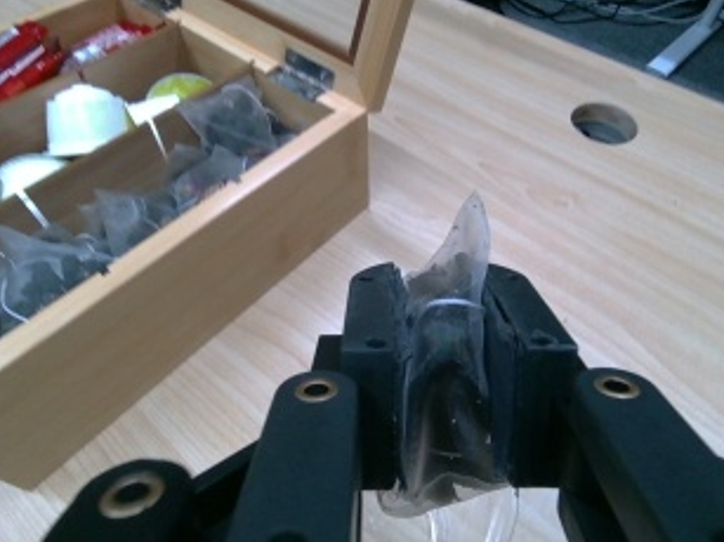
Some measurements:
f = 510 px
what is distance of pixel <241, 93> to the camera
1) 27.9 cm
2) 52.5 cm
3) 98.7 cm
1

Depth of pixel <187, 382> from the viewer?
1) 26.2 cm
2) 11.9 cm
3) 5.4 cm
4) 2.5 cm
1

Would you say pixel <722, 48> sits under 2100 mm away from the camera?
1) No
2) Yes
2

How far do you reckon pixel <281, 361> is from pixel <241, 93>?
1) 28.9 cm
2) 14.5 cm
2

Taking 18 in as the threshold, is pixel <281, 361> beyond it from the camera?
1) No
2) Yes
1

